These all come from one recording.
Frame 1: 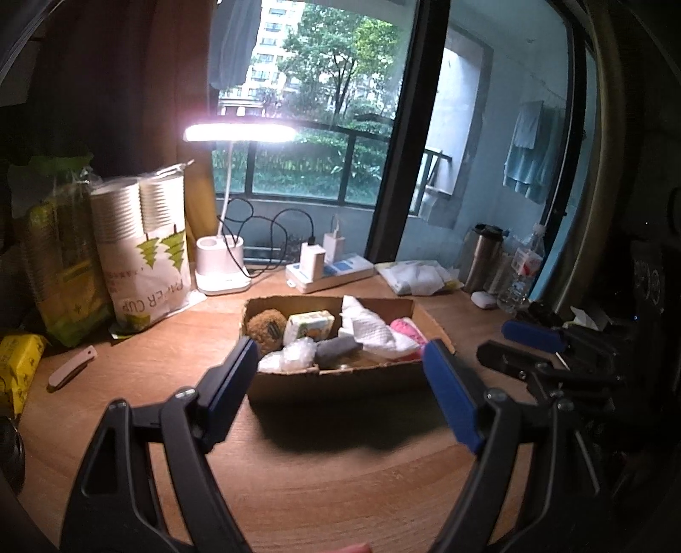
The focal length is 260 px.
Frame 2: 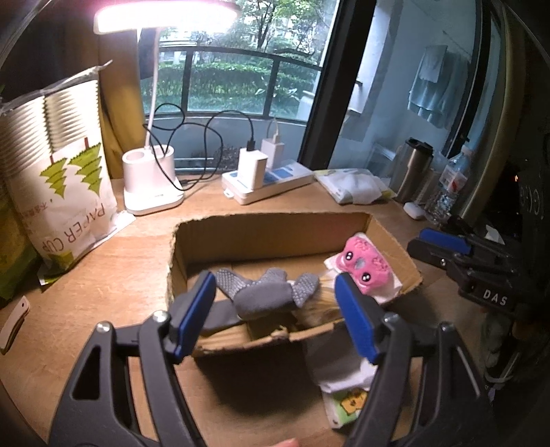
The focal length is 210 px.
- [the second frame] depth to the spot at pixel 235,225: 0.225 m.
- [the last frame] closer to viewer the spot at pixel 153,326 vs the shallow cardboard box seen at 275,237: The spot at pixel 153,326.
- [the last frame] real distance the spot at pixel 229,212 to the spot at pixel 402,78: 2.183 m.
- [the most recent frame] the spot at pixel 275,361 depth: 0.172 m.
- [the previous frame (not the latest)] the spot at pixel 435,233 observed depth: 2.209 m.
